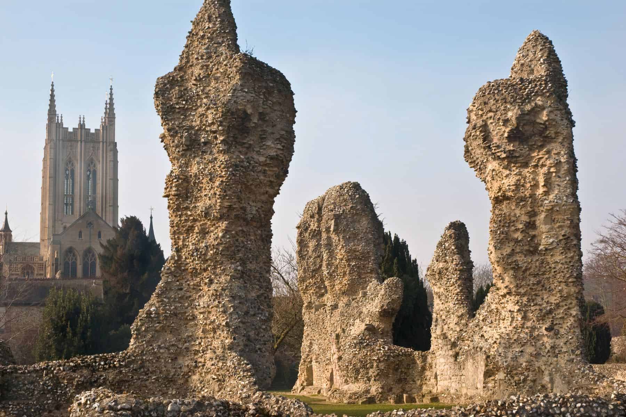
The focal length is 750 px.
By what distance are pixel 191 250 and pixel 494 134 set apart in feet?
20.5

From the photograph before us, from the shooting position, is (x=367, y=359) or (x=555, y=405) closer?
(x=555, y=405)

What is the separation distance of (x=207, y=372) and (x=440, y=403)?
8694mm

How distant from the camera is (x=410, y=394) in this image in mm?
19609

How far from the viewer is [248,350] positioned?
1105cm

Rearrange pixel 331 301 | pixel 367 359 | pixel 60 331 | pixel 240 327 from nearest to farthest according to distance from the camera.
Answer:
1. pixel 240 327
2. pixel 367 359
3. pixel 331 301
4. pixel 60 331

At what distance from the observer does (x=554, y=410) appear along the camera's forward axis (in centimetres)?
904

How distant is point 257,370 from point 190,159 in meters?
3.61

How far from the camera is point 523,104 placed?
1396 centimetres

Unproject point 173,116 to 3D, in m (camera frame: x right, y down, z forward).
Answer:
(-2.32, -1.52, 12.50)

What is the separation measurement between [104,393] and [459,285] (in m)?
12.4

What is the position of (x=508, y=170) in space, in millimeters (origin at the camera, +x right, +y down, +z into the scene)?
(3686, -719, 14203)

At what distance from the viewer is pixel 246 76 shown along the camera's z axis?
12.0 m

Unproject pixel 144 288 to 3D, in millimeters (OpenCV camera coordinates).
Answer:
(-9516, 4508, 42500)

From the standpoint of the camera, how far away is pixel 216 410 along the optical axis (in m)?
8.45

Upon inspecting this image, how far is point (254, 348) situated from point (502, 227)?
18.6 ft

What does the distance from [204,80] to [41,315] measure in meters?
27.4

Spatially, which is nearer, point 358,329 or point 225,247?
point 225,247

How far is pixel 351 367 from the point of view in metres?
20.1

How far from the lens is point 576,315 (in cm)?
1328

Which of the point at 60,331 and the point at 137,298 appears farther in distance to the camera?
the point at 137,298

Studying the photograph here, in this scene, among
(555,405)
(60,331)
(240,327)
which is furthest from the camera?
(60,331)

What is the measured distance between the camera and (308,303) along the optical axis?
84.8 feet
